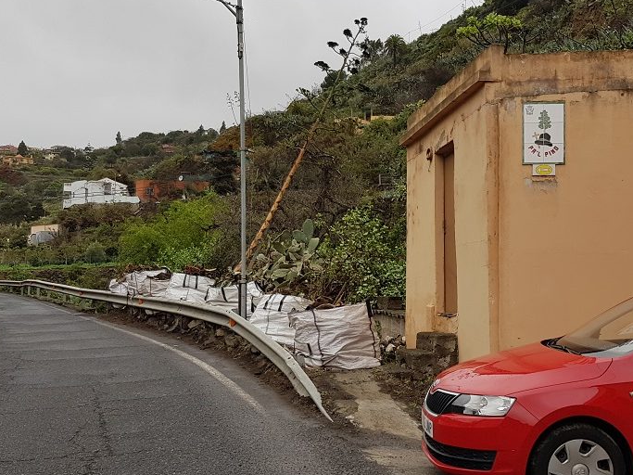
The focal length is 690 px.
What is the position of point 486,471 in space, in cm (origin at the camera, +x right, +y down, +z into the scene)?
(112, 155, 451)

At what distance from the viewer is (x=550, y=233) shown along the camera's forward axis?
753 cm

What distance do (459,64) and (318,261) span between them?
87.7 feet

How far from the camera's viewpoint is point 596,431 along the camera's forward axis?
4377 mm

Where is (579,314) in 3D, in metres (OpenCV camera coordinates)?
(2.89, 0.85, 7.45)

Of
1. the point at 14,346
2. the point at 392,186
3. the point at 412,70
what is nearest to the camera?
the point at 14,346

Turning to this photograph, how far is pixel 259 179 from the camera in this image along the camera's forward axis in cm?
2072

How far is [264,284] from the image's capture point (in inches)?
611

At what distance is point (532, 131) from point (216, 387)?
488 cm

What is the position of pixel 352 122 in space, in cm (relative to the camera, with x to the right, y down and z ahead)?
(118, -369, 2242)

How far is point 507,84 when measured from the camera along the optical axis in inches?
301

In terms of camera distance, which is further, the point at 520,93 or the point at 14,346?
the point at 14,346

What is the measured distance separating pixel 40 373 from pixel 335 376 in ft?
13.6

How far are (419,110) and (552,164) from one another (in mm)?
3305

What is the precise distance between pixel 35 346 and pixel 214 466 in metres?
8.65

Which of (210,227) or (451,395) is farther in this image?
(210,227)

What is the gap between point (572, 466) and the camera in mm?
4376

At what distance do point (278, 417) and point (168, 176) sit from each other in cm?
7121

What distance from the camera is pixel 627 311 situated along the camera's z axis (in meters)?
5.54

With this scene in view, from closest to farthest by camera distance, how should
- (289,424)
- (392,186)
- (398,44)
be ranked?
(289,424) → (392,186) → (398,44)

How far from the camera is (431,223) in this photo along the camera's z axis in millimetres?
10034

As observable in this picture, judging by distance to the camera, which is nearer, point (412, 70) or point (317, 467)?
point (317, 467)

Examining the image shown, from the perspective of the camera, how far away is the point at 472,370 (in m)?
5.12
